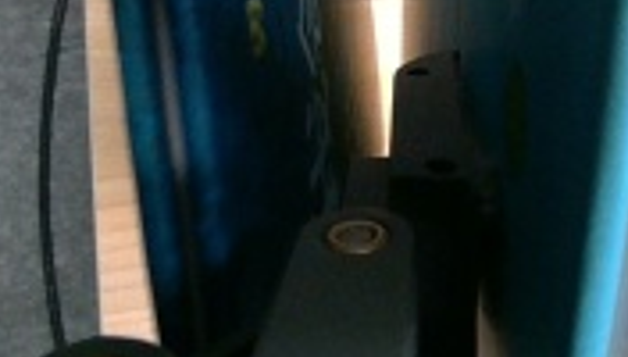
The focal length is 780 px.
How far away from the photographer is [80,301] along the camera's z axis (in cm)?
100.1

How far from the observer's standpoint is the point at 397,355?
0.205ft

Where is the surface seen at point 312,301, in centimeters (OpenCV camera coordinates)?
(0.0, 1.1, 7.0)

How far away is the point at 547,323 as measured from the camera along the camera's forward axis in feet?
0.210

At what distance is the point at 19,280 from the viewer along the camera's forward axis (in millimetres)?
979

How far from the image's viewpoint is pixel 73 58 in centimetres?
95.2

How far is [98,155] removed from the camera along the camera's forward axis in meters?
0.339

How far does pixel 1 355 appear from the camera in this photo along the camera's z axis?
3.242 ft

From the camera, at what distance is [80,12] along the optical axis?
3.113ft

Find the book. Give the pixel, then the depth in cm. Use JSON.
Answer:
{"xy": [569, 37], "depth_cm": 5.6}

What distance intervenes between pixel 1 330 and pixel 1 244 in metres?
0.101

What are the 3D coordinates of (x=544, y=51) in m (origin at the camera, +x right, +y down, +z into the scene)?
(0.020, -0.011, 0.064)

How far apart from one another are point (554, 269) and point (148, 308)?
309mm

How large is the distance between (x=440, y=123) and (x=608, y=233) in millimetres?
51
